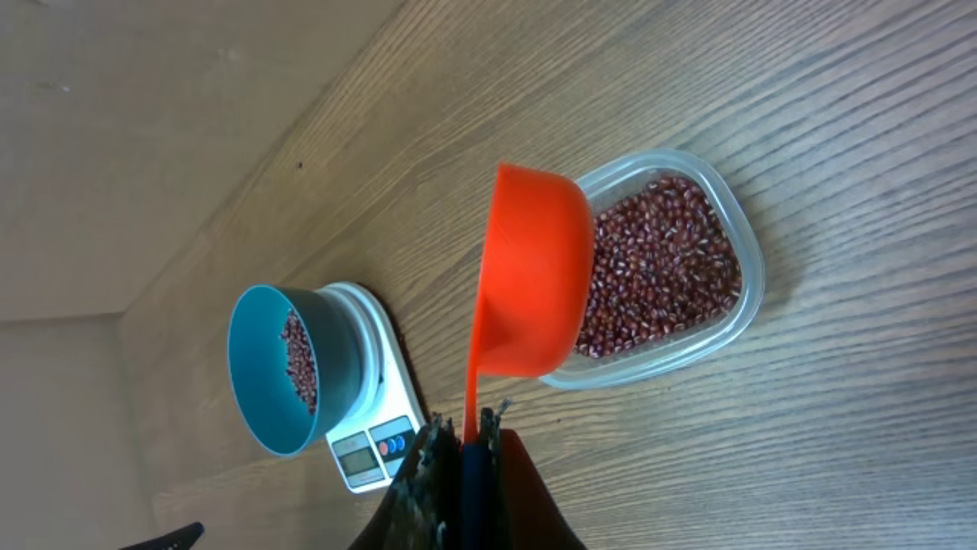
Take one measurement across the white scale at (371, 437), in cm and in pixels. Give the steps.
Actual span ≈ 21.1 cm
Opposite edges: (367, 290), (379, 488)
Span in pixels = √((379 − 367)² + (488 − 290)²) = 198 px
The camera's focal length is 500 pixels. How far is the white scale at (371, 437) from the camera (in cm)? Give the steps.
Distance from the camera = focal length × actual span ÷ span in pixels = 500 × 21.1 ÷ 198 = 53.3 cm
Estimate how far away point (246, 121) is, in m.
0.572
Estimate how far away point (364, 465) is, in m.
0.532
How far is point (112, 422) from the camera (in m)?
1.003
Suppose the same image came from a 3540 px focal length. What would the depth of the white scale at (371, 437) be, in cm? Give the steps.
Distance from the camera = focal length × actual span ÷ span in pixels = 3540 × 21.1 ÷ 198 = 377.2 cm
